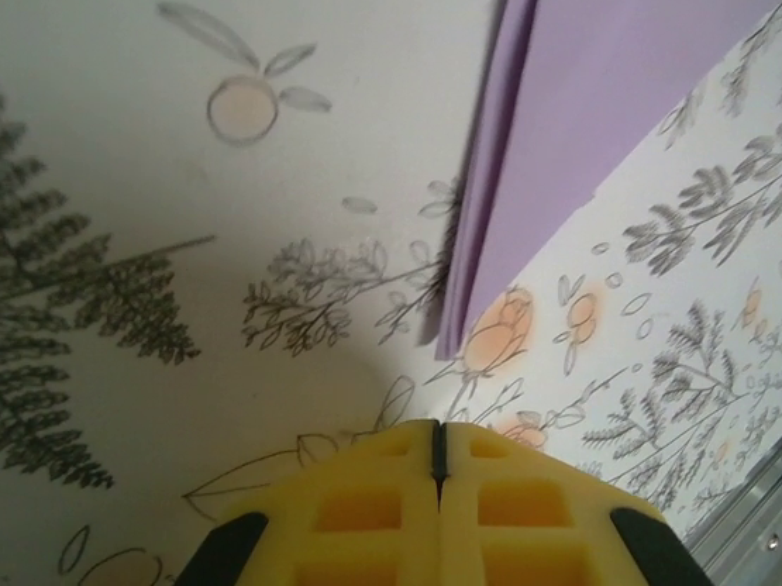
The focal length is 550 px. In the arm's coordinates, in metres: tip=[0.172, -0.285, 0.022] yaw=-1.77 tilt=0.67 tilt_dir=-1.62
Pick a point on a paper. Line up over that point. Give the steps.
Paper: at (634, 66)
Spot straight below the gripper: (405, 422)
Offset right in the image ≈ 0.057 m
Offset up in the image ≈ 0.061 m
Image right, in the arm's axes = (cos(yaw), sin(yaw)) = (cos(-1.77), sin(-1.77)) = (-0.198, -0.980)
Image up, in the arm's axes = (-sin(yaw), cos(yaw)) = (0.980, -0.198)
Move = offset right · image right + offset up · image up = 0.057 · (-0.198, -0.980) + 0.061 · (0.980, -0.198) = (0.048, -0.068) m
Goal = tip + move = (0.172, -0.285) + (0.048, -0.068) = (0.220, -0.353) m
Length of the move = √(0.048² + (-0.068)²) = 0.083 m
Already lined up (within 0.02 m)? 0.083 ≥ 0.02, so no
